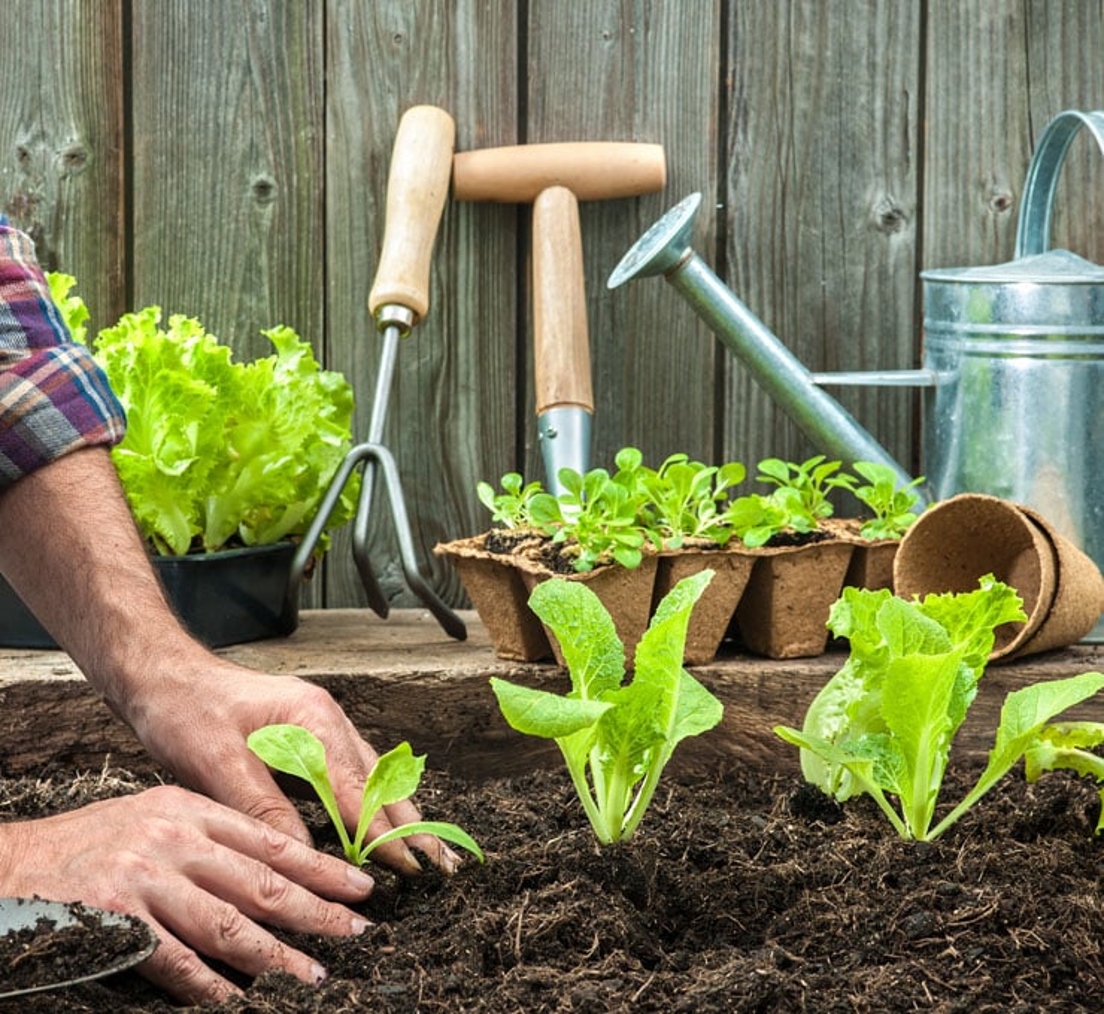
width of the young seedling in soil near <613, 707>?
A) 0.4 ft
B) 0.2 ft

A) 0.4 ft

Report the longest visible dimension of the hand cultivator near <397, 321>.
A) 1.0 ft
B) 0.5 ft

A) 1.0 ft

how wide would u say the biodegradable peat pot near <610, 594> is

0.2 ft

